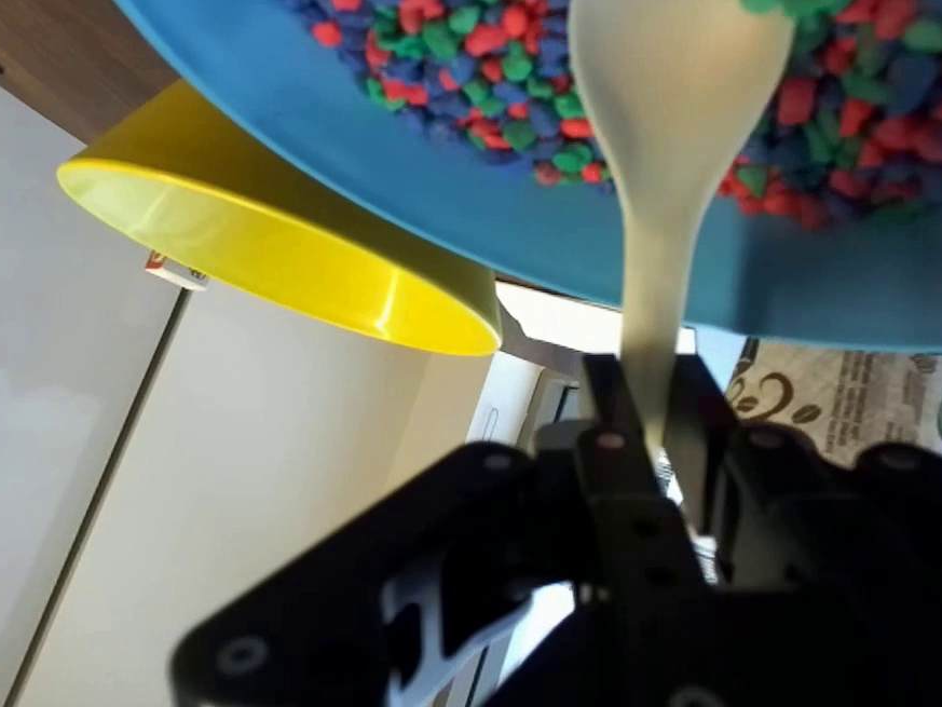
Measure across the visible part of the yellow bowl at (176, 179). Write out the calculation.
True size ≈ 16.7 cm
Edge pixels: (110, 131), (473, 354)
Size in the image = √((473 - 110)² + (354 - 131)²) = 426 px
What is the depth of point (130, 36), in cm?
31.4
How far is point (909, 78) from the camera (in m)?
0.133
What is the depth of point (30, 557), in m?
1.513
